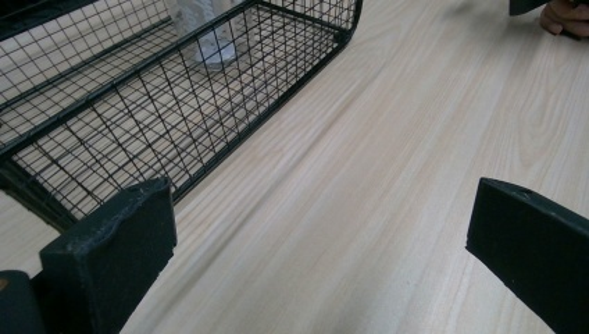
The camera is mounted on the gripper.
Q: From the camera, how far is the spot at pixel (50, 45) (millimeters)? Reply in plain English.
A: The estimated depth of the spot at pixel (50, 45) from the camera is 342 mm.
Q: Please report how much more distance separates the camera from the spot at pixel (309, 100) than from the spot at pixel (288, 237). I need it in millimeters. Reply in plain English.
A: Relative to the camera, the spot at pixel (309, 100) is deeper than the spot at pixel (288, 237) by 82 mm.
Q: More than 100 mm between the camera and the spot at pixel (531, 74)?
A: Yes.
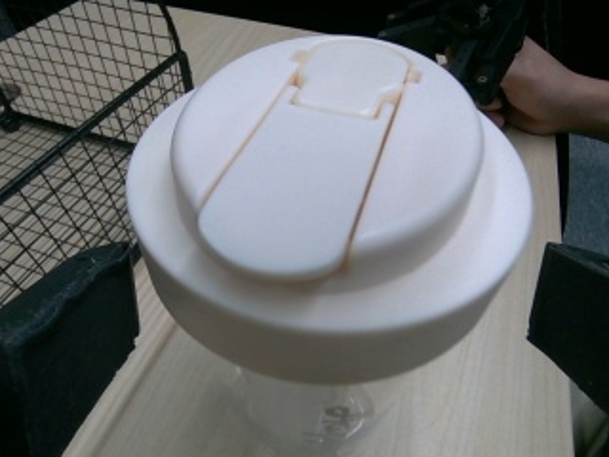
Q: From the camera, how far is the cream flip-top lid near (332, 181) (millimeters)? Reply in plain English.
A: The estimated depth of the cream flip-top lid near (332, 181) from the camera is 62 mm.
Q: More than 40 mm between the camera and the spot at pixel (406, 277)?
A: Yes.
